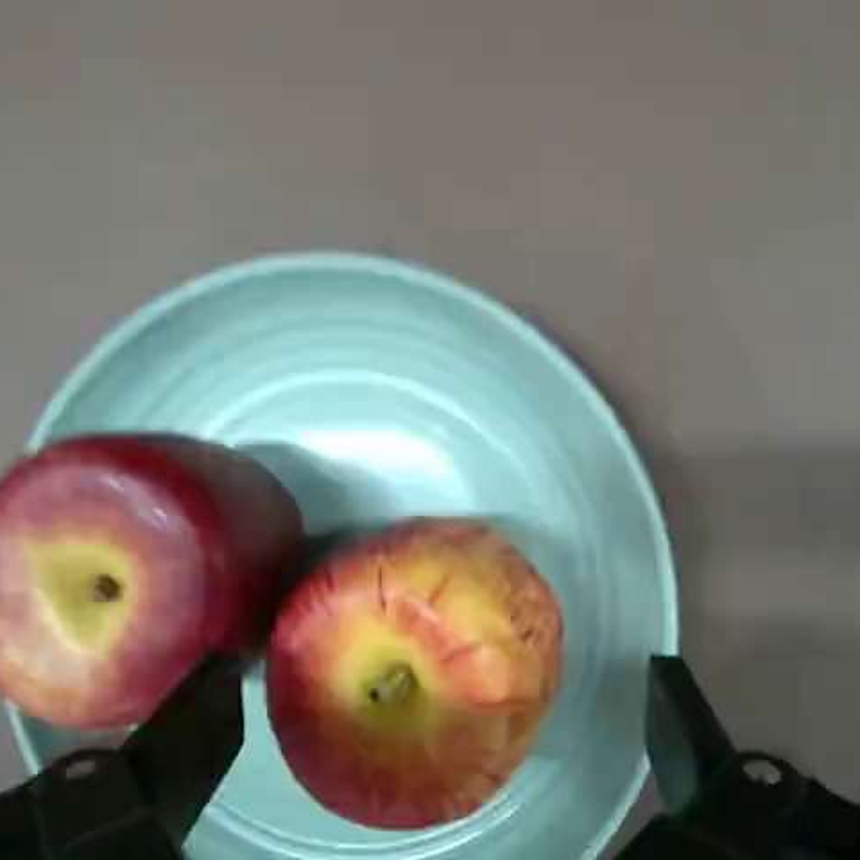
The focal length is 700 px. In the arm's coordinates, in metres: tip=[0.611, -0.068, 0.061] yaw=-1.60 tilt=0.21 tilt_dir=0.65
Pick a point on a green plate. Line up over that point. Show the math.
Green plate: pixel (393, 393)
Going straight down, the gripper lands at: (448, 665)
Gap right in the picture ≈ -0.027 m
Gap up in the picture ≈ 0.067 m
Picture right, in the arm's axes = (cos(yaw), sin(yaw)) = (cos(-1.60), sin(-1.60)) = (-0.029, -1.000)
Picture up, in the arm's axes = (-sin(yaw), cos(yaw)) = (1.000, -0.029)
Move = gap right × picture right + gap up × picture up = -0.027 × (-0.029, -1.000) + 0.067 × (1.000, -0.029) = (0.068, 0.025) m
Goal = tip + move = (0.611, -0.068) + (0.068, 0.025) = (0.679, -0.043) m
Distance to move = √(0.068² + 0.025²) = 0.072 m
Lined up before moving (within 0.02 m)? 0.072 ≥ 0.02, so no
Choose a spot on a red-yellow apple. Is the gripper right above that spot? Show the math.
Red-yellow apple: pixel (416, 654)
Going straight down, the gripper lands at: (448, 665)
Gap right in the picture ≈ -0.005 m
Gap up in the picture ≈ 0.004 m
Picture right, in the arm's axes = (cos(yaw), sin(yaw)) = (cos(-1.60), sin(-1.60)) = (-0.029, -1.000)
Picture up, in the arm's axes = (-sin(yaw), cos(yaw)) = (1.000, -0.029)
Move = gap right × picture right + gap up × picture up = -0.005 × (-0.029, -1.000) + 0.004 × (1.000, -0.029) = (0.004, 0.005) m
Goal = tip + move = (0.611, -0.068) + (0.004, 0.005) = (0.615, -0.063) m
Distance to move = √(0.004² + 0.005²) = 0.006 m
Lined up (within 0.02 m)? 0.006 < 0.02, so yes
